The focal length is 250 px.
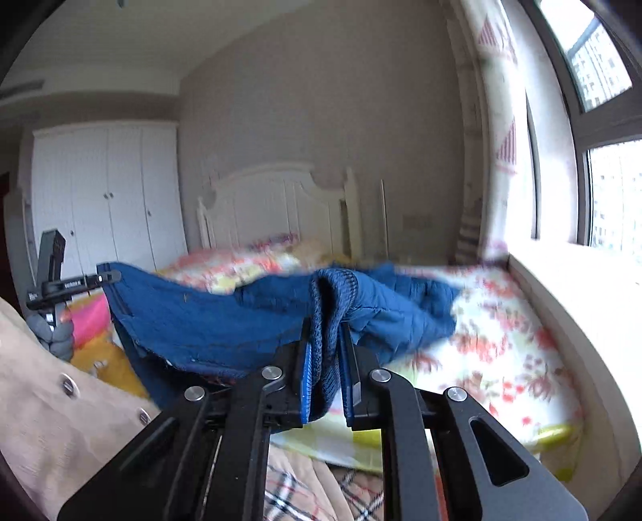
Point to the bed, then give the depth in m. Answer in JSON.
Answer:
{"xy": [502, 345], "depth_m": 0.296}

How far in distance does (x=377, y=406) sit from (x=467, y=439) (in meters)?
0.031

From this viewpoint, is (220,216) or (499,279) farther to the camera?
(220,216)

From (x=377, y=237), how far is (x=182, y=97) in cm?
233.4

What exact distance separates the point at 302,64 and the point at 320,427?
73.15 inches

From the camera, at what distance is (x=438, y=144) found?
43.16 inches

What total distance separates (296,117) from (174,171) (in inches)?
53.66

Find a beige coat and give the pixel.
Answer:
(52, 405)

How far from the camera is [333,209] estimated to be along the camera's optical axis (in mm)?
1435

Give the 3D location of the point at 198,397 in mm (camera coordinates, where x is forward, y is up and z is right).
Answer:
(63, -42, -40)

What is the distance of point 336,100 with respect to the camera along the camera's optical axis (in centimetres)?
126.0

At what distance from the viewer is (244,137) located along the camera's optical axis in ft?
5.223

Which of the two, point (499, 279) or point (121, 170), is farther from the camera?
point (121, 170)

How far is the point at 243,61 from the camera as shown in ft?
4.686

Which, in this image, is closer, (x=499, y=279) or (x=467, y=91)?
(x=499, y=279)

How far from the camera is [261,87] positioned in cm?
143.3

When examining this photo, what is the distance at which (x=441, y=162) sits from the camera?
44.08 inches

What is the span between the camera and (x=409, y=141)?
1162 millimetres

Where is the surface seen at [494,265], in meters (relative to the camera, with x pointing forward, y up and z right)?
(0.597, -0.004, 0.498)
